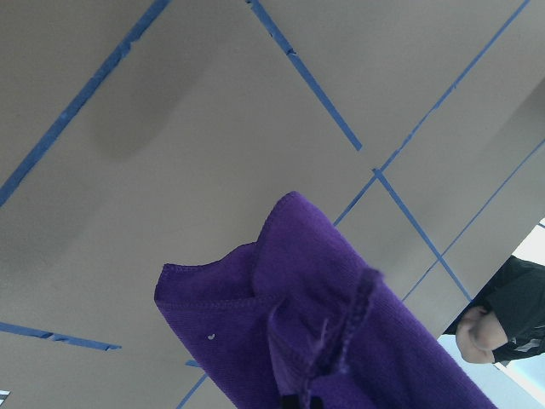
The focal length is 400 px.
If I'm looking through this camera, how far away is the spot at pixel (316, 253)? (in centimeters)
22.9 cm
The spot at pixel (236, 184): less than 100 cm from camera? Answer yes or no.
yes
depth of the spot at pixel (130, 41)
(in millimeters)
328 mm
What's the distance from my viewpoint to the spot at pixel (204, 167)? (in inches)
16.9 in
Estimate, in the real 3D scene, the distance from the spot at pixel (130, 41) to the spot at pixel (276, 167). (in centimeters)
22.0 cm
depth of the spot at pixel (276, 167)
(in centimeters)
48.8 cm
